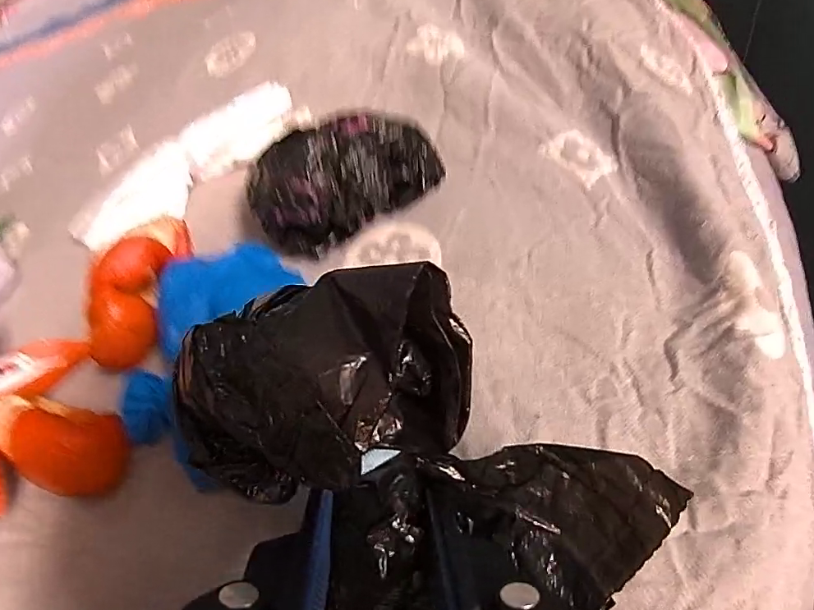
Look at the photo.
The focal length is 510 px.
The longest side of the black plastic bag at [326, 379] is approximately 83 mm.
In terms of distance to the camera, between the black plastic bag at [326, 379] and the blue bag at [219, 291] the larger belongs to the blue bag.
